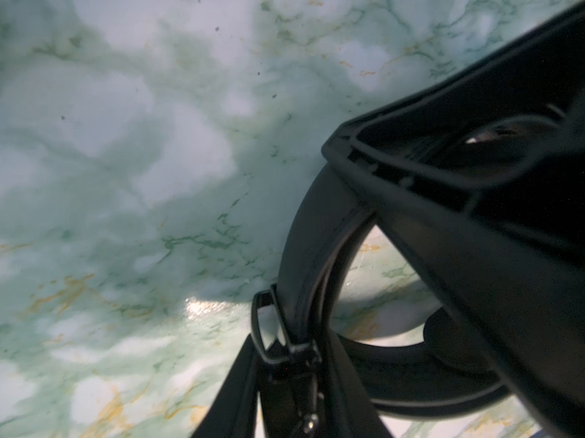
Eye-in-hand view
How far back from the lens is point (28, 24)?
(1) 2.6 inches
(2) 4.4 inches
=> (1)
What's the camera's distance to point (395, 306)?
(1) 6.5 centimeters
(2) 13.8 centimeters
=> (2)
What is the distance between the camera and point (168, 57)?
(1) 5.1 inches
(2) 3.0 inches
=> (2)
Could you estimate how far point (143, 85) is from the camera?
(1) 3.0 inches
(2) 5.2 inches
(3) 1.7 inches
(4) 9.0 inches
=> (1)
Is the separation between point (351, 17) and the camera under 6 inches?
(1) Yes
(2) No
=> (1)
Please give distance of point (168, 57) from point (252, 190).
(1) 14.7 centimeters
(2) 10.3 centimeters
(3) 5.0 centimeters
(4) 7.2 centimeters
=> (3)
